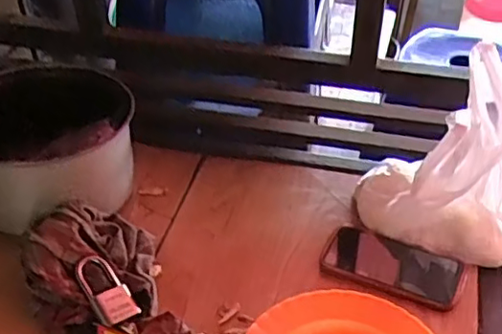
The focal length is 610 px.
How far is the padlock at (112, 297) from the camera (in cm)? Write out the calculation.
Edge pixels: (86, 256), (124, 322)
Real span ≈ 8.7 cm
Apparent span = √((124 - 86)² + (322 - 256)²) = 76 px
Depth = focal length × real span / apparent span = 610 × 8.7 / 76 = 69.8 cm
